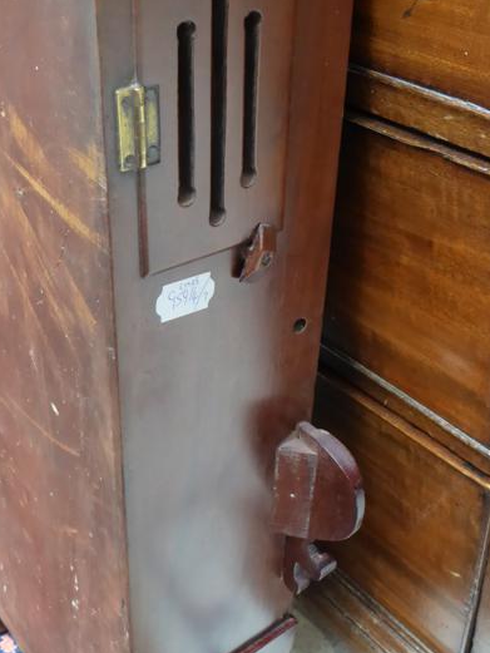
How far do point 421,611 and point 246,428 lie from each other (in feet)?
1.23

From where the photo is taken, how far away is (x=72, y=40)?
0.59 meters

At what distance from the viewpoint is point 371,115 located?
33.8 inches

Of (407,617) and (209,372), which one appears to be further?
(407,617)

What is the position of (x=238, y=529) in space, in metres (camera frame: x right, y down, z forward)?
(-0.01, 0.20, 0.94)

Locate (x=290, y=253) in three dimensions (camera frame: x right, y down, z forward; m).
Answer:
(0.04, -0.06, 0.81)

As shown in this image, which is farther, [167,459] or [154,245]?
[167,459]

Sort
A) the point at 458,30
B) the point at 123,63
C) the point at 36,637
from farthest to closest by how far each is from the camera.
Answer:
the point at 36,637, the point at 458,30, the point at 123,63

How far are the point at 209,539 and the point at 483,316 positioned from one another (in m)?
0.34

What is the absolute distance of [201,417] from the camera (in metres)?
0.82

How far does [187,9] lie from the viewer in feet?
2.00

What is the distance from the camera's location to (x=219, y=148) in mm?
686

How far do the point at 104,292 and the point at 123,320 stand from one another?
0.10 feet

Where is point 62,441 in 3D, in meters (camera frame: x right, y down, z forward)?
(-0.17, 0.11, 0.85)

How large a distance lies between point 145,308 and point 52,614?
0.49m

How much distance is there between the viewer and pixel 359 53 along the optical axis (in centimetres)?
84

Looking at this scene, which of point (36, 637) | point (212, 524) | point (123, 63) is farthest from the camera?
point (36, 637)

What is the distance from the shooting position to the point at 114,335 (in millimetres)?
697

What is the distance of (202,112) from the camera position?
2.16 ft

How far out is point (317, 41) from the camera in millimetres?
722

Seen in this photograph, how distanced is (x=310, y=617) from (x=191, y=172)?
844 millimetres

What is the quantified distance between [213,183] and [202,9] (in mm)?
135

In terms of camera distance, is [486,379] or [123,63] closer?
[123,63]
